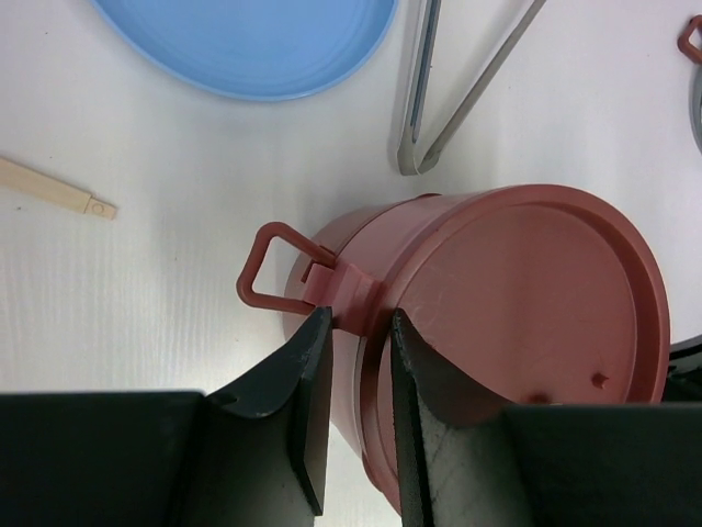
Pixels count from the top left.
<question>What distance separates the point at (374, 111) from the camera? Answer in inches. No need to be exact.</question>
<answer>12</answer>
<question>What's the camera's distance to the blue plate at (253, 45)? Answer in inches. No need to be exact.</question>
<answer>11</answer>
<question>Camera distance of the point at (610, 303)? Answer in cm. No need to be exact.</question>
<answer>19</answer>
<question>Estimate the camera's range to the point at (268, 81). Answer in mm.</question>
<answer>273</answer>
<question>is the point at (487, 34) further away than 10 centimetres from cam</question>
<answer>yes</answer>
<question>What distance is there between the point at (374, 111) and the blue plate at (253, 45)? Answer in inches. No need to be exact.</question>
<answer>4</answer>
